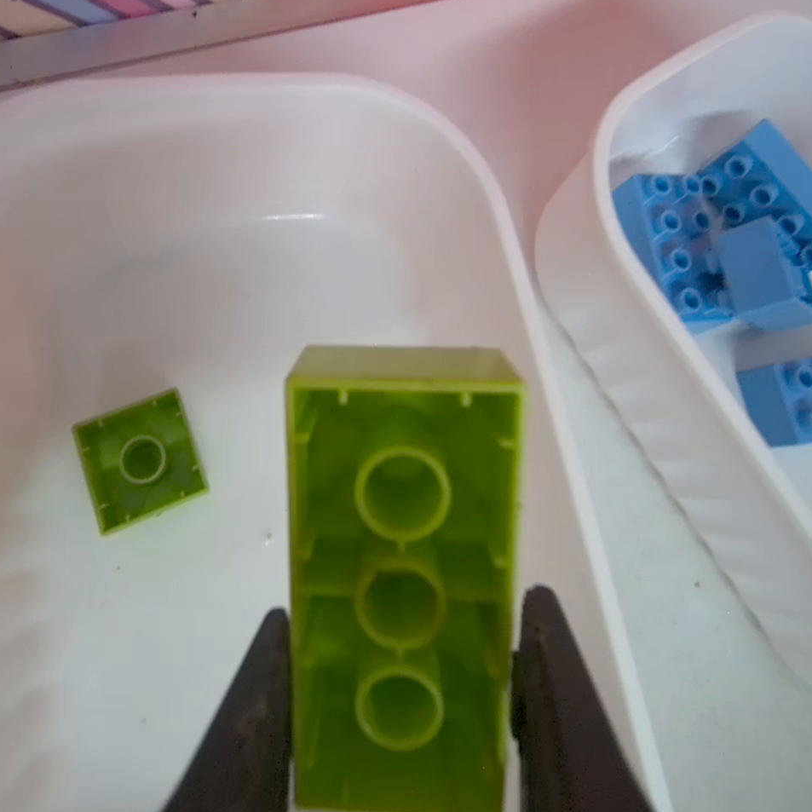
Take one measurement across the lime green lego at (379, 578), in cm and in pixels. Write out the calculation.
Real span: about 3.0 cm
Edge pixels: (290, 574), (512, 585)
Span in the image = sqrt((512 - 290)^2 + (585 - 574)^2) = 222 px
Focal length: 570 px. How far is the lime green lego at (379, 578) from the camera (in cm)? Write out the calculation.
Distance from the camera = focal length * real span / span in the image = 570 * 3.0 / 222 = 7.7 cm
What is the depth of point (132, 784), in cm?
16.9
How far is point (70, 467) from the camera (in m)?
0.186
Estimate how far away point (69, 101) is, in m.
0.153
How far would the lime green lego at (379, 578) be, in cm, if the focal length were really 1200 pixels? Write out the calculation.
Distance from the camera = focal length * real span / span in the image = 1200 * 3.0 / 222 = 16.2 cm
